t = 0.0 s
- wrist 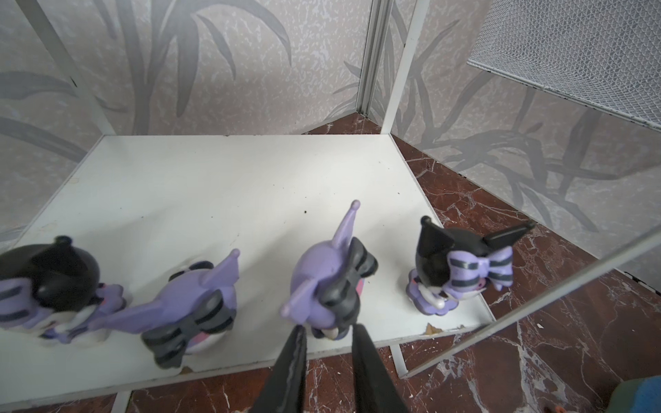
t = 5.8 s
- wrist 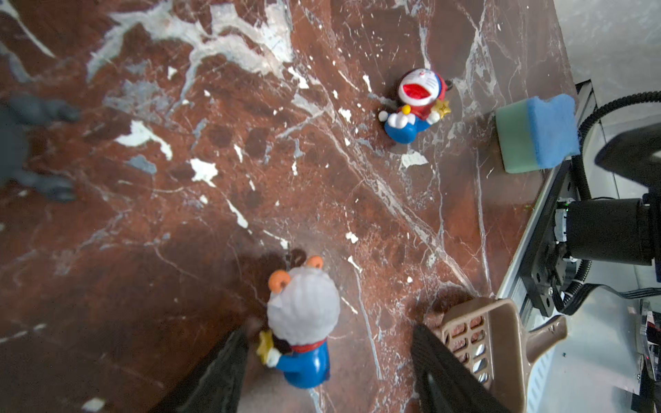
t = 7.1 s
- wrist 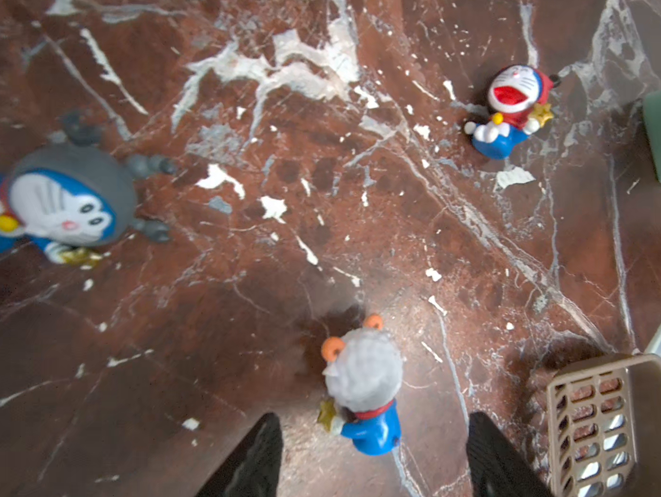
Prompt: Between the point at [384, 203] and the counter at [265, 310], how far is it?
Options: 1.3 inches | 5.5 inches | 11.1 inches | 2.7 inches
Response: 2.7 inches

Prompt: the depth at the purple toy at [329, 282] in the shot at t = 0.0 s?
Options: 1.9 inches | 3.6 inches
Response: 3.6 inches

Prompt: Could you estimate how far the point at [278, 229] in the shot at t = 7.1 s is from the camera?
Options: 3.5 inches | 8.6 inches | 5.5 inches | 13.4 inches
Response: 5.5 inches

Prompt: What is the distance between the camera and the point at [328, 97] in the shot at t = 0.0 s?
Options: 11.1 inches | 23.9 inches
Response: 23.9 inches

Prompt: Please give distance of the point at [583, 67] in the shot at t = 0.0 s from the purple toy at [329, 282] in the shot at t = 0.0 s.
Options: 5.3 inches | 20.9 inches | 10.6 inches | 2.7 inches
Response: 20.9 inches

